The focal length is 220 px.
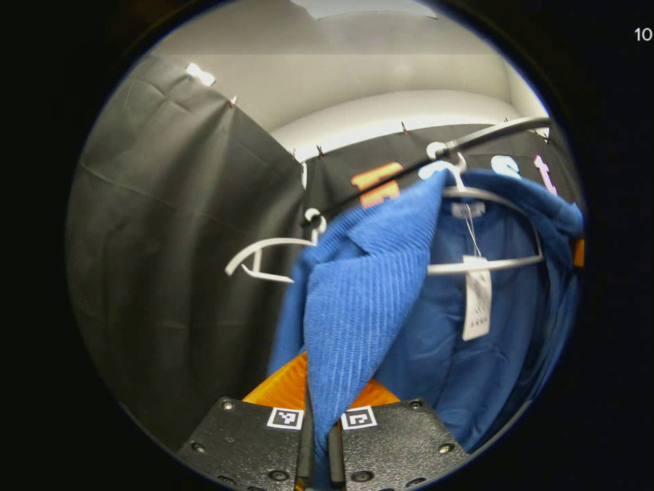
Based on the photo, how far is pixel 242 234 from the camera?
2.440ft

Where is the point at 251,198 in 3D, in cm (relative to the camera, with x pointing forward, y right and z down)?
(79.6, -29.6, -20.8)

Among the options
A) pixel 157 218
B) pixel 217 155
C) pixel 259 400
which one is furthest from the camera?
pixel 217 155

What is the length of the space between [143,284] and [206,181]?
419 millimetres

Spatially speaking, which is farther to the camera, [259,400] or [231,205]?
[231,205]

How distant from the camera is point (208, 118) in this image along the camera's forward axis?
60.2 cm

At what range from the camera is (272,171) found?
92.8 cm

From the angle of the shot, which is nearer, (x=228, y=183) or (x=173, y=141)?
(x=173, y=141)

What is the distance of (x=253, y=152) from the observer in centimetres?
82.1

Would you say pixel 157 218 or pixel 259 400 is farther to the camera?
pixel 157 218

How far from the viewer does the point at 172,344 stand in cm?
42.8

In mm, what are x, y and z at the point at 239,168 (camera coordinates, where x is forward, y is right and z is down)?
(750, -340, -343)

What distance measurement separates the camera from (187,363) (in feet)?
1.472

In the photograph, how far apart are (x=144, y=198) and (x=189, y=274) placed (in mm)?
285

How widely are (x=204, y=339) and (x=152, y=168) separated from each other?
0.598 meters

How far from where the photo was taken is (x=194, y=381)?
440 mm

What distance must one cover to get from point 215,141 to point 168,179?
270 millimetres

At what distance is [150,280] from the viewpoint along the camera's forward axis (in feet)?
1.391

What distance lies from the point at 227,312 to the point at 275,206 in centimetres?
54.1

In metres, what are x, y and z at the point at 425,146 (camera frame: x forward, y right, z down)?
(0.873, 0.476, -0.540)

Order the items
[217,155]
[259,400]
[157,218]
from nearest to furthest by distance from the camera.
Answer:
1. [259,400]
2. [157,218]
3. [217,155]

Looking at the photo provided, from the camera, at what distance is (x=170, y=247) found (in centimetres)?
49.2

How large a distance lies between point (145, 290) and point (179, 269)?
13.2 centimetres
